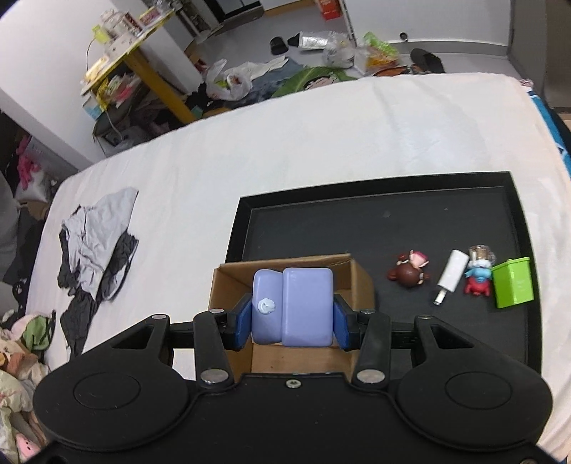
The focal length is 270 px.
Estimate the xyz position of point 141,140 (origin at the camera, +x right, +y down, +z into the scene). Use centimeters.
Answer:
(-86.9, -54.9, 127.9)

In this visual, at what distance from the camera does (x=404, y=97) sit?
15.98 inches

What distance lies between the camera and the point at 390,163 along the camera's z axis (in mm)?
371

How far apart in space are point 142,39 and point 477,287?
1.144 metres

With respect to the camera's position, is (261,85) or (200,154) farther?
(261,85)

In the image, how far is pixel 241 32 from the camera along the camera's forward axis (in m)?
1.878

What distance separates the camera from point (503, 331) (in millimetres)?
226

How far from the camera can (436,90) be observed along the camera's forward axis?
15.20 inches

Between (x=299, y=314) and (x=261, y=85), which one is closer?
(x=299, y=314)

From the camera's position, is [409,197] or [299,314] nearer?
[299,314]

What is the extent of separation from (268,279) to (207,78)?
4.996 feet

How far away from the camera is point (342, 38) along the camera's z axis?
107.0cm

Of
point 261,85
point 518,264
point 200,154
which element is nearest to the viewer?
point 518,264

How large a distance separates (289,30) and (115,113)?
53.24 inches

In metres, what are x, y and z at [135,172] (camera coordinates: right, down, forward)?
(-0.452, -0.184, 0.652)

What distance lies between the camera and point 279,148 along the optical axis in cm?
46.3

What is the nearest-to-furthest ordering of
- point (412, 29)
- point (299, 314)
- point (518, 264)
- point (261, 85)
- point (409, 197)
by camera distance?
point (299, 314)
point (518, 264)
point (409, 197)
point (412, 29)
point (261, 85)

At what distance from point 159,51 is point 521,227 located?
71.87 inches

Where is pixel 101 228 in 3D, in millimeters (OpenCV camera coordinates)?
(-490, -19, 552)

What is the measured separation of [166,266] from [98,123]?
4.523 ft

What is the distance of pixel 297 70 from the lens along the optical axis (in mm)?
1272

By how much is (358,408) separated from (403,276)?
0.256 metres

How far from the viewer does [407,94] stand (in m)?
0.407
